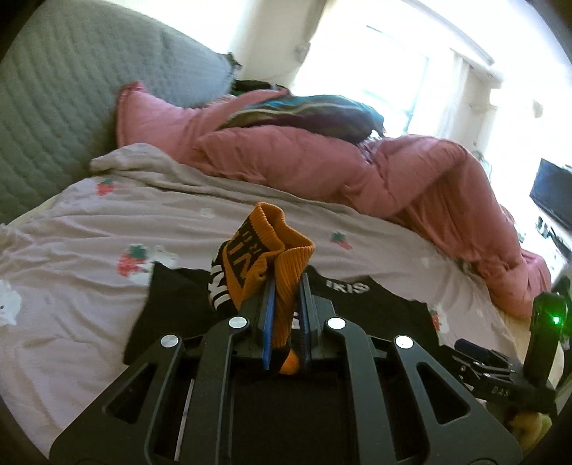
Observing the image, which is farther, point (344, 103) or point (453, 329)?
point (344, 103)

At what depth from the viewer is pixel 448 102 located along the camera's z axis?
2167 millimetres

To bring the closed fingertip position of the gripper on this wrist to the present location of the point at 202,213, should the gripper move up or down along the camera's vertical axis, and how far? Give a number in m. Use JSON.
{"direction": "up", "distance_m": 0.069}

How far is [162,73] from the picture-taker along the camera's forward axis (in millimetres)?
641

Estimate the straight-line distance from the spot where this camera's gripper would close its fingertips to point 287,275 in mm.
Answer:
24

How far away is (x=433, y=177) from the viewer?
1.738 feet

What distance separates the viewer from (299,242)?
0.125 meters

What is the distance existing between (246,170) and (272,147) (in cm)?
8.9

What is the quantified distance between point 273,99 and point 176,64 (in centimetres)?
56.0

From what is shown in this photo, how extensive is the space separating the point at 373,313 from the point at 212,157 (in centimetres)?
50.3

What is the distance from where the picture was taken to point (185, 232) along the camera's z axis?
0.376m

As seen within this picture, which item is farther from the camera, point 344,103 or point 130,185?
point 344,103

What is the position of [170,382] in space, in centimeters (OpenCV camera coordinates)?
(-3.4, 4.5, 4.6)

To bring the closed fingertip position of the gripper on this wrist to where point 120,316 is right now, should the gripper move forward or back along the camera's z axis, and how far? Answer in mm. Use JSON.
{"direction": "forward", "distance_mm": 72}

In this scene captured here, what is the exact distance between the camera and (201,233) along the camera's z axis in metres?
0.391

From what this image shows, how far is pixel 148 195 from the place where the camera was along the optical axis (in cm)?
43.1

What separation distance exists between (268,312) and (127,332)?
22.5 cm

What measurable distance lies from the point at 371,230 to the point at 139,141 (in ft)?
2.355

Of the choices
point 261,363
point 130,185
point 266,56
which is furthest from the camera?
point 266,56

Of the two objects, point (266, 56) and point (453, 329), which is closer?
point (453, 329)

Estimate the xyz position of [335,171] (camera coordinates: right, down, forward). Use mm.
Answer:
(135, -155, 579)

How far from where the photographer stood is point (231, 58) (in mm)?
1376

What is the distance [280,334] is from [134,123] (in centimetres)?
70.8

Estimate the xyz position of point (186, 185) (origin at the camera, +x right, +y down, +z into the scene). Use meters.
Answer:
(-0.244, -0.105, 0.495)

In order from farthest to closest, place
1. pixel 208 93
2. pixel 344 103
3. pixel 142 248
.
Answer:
pixel 208 93 → pixel 344 103 → pixel 142 248

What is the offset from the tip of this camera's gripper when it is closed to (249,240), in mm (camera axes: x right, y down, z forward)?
(-22, -27, 6)

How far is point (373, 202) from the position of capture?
58.7 centimetres
